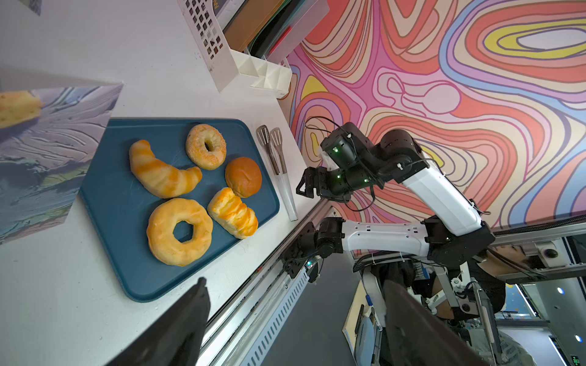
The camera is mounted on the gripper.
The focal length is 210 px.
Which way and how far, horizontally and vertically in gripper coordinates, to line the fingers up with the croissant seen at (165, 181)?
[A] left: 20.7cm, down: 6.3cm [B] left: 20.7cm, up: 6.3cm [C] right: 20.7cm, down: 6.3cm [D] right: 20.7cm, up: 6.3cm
A
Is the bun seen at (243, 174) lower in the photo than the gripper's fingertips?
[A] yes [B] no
B
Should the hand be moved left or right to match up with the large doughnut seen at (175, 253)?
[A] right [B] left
B
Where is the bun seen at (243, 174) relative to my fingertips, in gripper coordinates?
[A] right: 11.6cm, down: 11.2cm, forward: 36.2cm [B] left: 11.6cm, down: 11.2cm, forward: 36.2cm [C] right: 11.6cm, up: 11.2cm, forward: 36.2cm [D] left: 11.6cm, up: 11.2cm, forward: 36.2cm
B
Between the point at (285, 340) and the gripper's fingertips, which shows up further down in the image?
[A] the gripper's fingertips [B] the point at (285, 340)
B
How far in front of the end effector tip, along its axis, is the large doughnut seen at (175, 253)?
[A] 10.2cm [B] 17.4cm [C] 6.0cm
B
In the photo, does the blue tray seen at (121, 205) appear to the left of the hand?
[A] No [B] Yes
B
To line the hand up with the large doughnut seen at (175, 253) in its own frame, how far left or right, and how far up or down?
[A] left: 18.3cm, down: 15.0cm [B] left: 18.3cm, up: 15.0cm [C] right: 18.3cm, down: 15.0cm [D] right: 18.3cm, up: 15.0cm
A
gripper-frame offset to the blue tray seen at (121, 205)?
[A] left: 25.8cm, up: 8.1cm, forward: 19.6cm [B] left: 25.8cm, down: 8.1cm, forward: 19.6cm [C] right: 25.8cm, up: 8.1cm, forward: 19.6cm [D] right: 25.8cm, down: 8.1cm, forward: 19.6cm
B
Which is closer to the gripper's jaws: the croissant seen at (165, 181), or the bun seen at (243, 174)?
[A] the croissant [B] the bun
A
